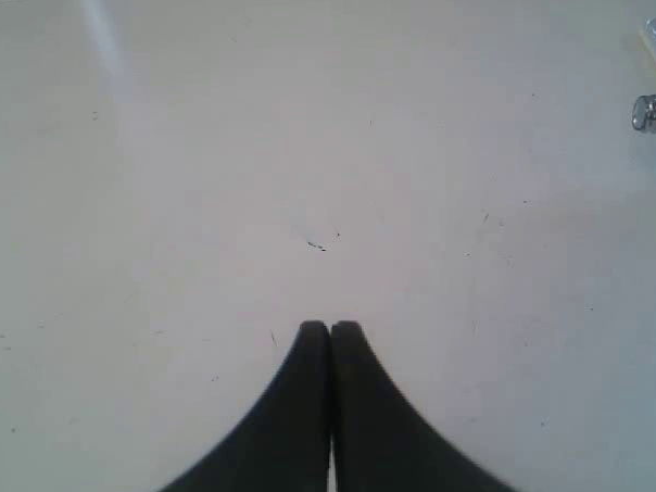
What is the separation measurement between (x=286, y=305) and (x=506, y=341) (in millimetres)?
111

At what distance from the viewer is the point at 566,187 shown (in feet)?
1.128

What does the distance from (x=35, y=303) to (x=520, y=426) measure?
9.90 inches

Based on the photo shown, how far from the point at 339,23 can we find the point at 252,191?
0.276 m

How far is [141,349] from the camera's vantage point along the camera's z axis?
0.269 meters

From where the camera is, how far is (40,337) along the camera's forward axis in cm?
27.7

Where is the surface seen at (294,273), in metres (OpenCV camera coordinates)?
(-0.019, 0.015, 0.301)

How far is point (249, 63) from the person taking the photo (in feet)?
1.614

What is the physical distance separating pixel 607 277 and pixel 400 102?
212 millimetres

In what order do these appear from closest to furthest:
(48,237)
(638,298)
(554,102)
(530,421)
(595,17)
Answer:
(530,421)
(638,298)
(48,237)
(554,102)
(595,17)

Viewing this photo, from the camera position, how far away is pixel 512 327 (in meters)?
0.268

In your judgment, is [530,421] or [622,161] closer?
[530,421]

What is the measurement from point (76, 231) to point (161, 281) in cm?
7.7

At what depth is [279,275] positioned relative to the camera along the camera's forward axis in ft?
0.984

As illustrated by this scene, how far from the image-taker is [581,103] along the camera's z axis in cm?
41.3

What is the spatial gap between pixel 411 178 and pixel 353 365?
10.85 inches

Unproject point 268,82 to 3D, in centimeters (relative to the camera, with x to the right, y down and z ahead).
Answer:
(-5.2, -14.5, 46.5)

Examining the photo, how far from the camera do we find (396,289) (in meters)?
0.289

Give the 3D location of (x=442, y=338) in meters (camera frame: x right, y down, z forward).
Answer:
(0.056, 0.045, 0.266)

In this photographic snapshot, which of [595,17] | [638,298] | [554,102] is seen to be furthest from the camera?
[595,17]

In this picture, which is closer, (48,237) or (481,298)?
(481,298)

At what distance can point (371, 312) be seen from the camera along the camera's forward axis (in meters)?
0.278
